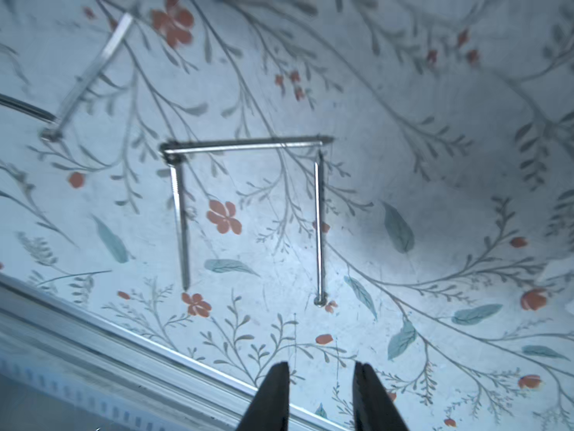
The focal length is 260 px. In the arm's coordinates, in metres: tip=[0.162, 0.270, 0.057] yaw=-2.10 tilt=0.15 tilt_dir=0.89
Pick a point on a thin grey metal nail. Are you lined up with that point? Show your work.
Thin grey metal nail: at (320, 300)
Going straight down, the gripper lands at: (339, 287)
Gap right in the picture ≈ -0.010 m
Gap up in the picture ≈ -0.007 m
Picture right, in the arm's axes = (cos(yaw), sin(yaw)) = (cos(-2.10), sin(-2.10)) = (-0.505, -0.863)
Picture up, in the arm's axes = (-sin(yaw), cos(yaw)) = (0.863, -0.505)
Move = gap right × picture right + gap up × picture up = -0.010 × (-0.505, -0.863) + (-0.007) × (0.863, -0.505) = (-0.001, 0.012) m
Goal = tip + move = (0.162, 0.270) + (-0.001, 0.012) = (0.161, 0.282) m
Distance to move = √((-0.001)² + 0.012²) = 0.012 m
Lined up (within 0.02 m)? 0.012 < 0.02, so yes
